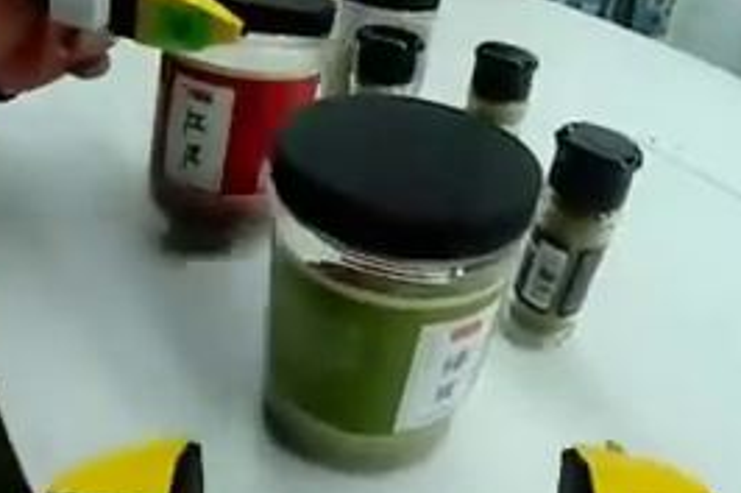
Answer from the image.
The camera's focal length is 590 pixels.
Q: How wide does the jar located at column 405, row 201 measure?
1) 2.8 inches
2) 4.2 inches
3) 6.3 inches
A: 1
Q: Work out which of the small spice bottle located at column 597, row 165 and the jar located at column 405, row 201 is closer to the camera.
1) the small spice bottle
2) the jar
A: 2
